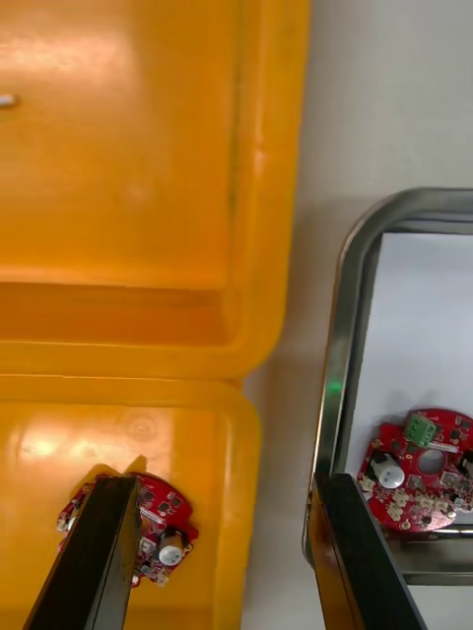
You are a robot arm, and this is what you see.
<question>please estimate depth for the spare board at [165, 523]
(Unit: centimetres)</question>
<answer>about 26.7 centimeters</answer>
<question>What distance is the point at [450, 335] from the camera at (centimetres)?</question>
<answer>about 23.1 centimeters</answer>
<question>At what distance from the camera does the point at [33, 392] appear (centimetres)?</question>
<answer>about 16.5 centimeters</answer>
<question>How far is the point at [290, 553] from me, looking through this camera (centimetres)?</question>
<answer>about 28.9 centimeters</answer>
<question>How far is the point at [303, 78] to the spare board at [165, 523] (centimetres)?</question>
<answer>about 27.5 centimeters</answer>
<question>Which object has the greater depth, the point at [33, 111] or the point at [246, 365]?</question>
<answer>the point at [33, 111]</answer>
